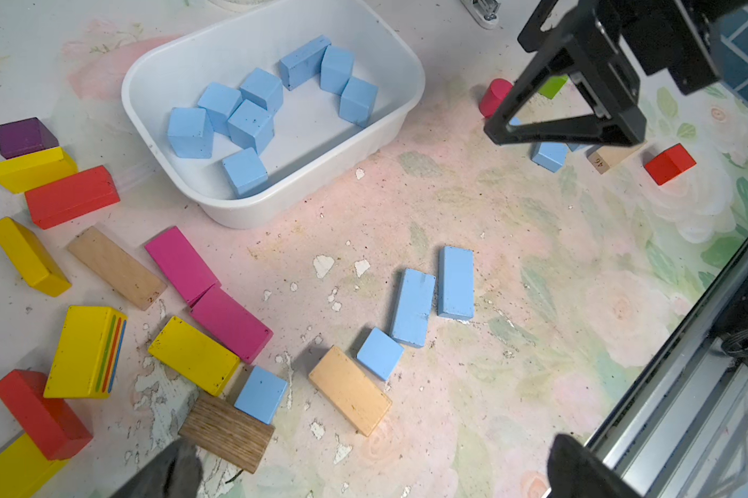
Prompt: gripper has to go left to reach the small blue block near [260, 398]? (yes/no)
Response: Yes

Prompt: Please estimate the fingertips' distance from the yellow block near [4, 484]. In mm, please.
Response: 281 millimeters

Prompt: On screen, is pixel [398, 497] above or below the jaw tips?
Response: Below

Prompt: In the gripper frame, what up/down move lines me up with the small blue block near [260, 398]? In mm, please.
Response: Down: 127 millimeters

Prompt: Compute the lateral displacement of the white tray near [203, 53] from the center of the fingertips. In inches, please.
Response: Left: 5.8 inches

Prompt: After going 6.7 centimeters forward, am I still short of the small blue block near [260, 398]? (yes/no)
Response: Yes

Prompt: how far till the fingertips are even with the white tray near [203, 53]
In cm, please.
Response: 28.9 centimeters

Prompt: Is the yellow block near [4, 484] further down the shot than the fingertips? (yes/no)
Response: Yes

